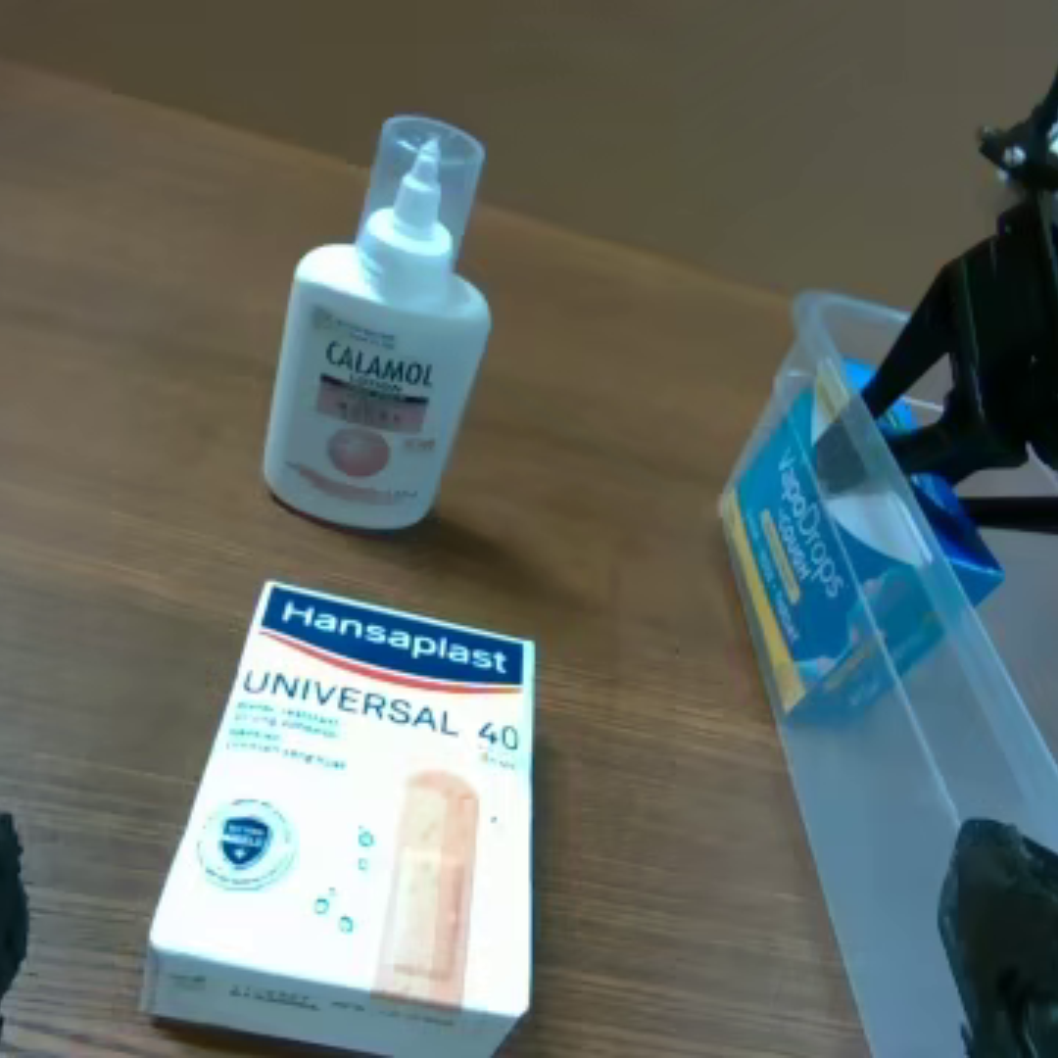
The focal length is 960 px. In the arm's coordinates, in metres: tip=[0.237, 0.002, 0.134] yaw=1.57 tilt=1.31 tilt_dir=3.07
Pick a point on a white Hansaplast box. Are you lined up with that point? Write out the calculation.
White Hansaplast box: pixel (342, 936)
Where the gripper would land if lowered vertically: below the picture
Gap right in the picture: about 0.001 m
Gap up in the picture: about 0.046 m
Picture right, in the arm's axes = (cos(yaw), sin(yaw)) = (cos(1.57), sin(1.57)) = (0.001, 1.000)
Picture up, in the arm's axes = (-sin(yaw), cos(yaw)) = (-1.000, 0.001)
Move = gap right * picture right + gap up * picture up = 0.001 * (0.001, 1.000) + 0.046 * (-1.000, 0.001) = (-0.046, 0.001) m
New position = tip + move = (0.237, 0.002) + (-0.046, 0.001) = (0.191, 0.003) m
Distance to move = sqrt((-0.046)^2 + 0.001^2) = 0.046 m
Lined up (within 0.02 m)? 0.046 >= 0.02, so no
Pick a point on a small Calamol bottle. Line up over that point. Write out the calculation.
Small Calamol bottle: pixel (386, 318)
Where the gripper would land if lowered vertically: below the picture
Gap right in the picture: about -0.016 m
Gap up in the picture: about 0.208 m
Picture right, in the arm's axes = (cos(yaw), sin(yaw)) = (cos(1.57), sin(1.57)) = (0.001, 1.000)
Picture up, in the arm's axes = (-sin(yaw), cos(yaw)) = (-1.000, 0.001)
Move = gap right * picture right + gap up * picture up = -0.016 * (0.001, 1.000) + 0.208 * (-1.000, 0.001) = (-0.208, -0.016) m
New position = tip + move = (0.237, 0.002) + (-0.208, -0.016) = (0.029, -0.014) m
Distance to move = sqrt((-0.208)^2 + (-0.016)^2) = 0.209 m
Lined up to begin with (within 0.02 m)? 0.209 >= 0.02, so no
